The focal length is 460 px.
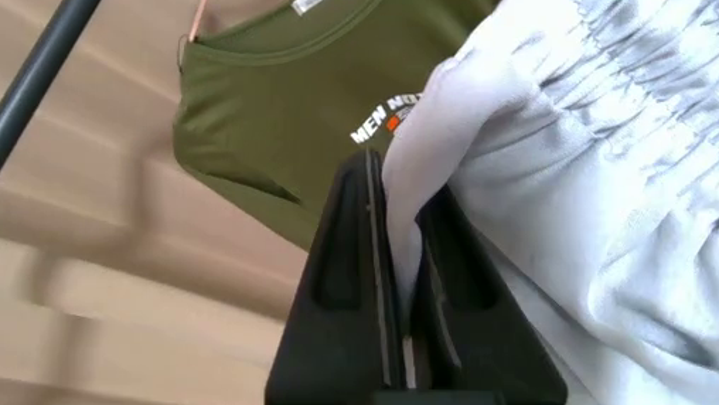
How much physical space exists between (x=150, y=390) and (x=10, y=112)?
0.477 meters

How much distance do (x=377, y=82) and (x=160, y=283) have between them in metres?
0.332

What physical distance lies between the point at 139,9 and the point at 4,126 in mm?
285

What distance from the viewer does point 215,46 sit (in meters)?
0.432

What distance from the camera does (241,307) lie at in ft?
1.962

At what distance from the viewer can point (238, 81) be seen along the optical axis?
1.504ft

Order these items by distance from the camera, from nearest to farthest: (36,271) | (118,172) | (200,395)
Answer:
(36,271) → (118,172) → (200,395)

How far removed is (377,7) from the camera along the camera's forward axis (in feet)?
1.365

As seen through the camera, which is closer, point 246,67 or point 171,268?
point 246,67

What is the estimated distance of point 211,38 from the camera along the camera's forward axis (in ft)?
1.400

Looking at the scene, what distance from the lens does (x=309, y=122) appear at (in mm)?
505

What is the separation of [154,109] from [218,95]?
149 millimetres

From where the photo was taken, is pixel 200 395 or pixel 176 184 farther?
pixel 200 395

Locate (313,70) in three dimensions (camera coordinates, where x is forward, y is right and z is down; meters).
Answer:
(0.457, -0.047, -0.133)

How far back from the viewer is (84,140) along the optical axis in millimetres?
497

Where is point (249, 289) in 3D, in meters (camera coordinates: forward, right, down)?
(0.696, -0.168, 0.131)

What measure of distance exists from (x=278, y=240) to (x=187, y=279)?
0.466ft

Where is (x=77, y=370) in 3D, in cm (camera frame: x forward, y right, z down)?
(58.6, -36.5, 21.6)

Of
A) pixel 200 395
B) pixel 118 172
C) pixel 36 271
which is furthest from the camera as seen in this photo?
pixel 200 395

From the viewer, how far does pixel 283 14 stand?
16.56 inches

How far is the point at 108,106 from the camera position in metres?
0.518

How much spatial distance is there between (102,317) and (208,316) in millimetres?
117
